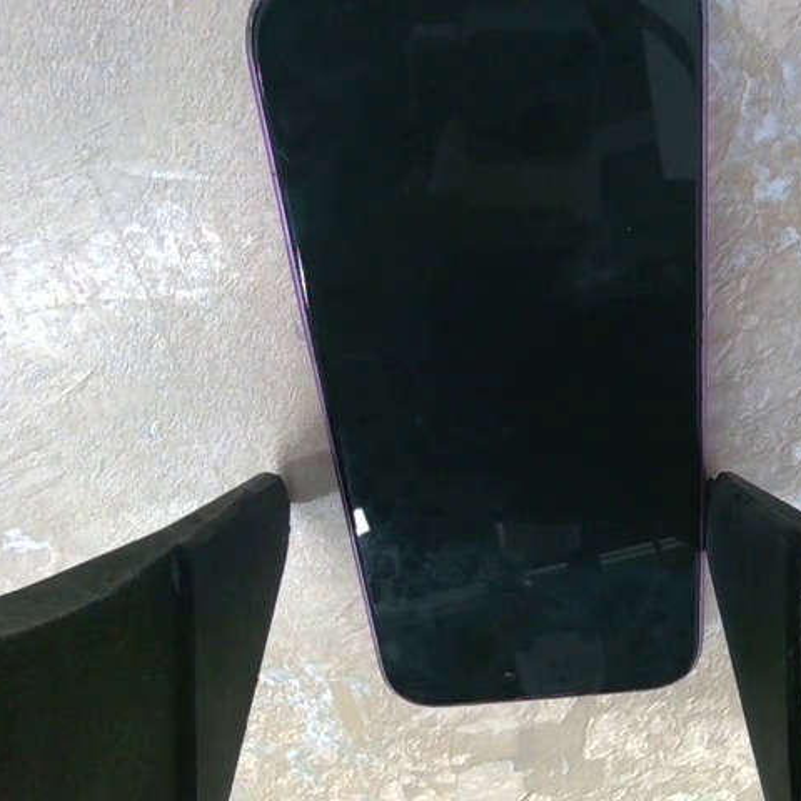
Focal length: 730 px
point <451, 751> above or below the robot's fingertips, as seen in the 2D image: below
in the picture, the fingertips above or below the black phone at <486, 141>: below
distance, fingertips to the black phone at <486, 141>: 7 centimeters
